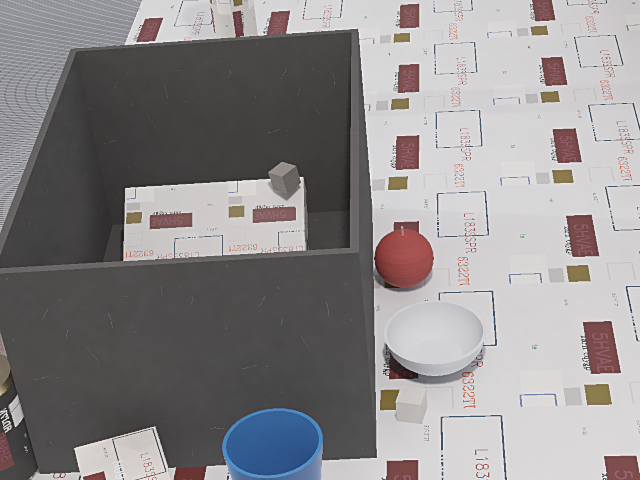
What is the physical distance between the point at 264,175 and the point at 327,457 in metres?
0.403

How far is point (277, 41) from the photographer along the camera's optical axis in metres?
1.398

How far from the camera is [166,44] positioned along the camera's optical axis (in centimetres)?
140.4

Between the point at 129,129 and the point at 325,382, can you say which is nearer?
the point at 325,382

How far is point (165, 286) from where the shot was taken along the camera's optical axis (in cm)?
108.9

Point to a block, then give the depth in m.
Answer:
(411,404), 1.211 m

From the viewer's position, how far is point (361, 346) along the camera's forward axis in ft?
3.674

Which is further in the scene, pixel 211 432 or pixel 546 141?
pixel 546 141

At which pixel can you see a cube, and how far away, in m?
(284, 177), 1.385 m

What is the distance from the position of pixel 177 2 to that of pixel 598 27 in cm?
62.1

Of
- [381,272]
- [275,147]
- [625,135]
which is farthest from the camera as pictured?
[625,135]

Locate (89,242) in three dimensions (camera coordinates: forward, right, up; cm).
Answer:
(141.7, -24.0, -0.3)

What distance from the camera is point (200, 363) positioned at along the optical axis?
1134 millimetres

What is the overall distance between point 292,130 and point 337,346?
397mm

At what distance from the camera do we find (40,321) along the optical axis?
111.2 centimetres

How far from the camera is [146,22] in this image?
1.976 meters

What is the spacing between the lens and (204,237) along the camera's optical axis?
1.402 meters

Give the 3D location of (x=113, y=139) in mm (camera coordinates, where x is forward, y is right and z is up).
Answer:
(1469, -223, 108)

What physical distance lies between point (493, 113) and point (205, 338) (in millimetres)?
674
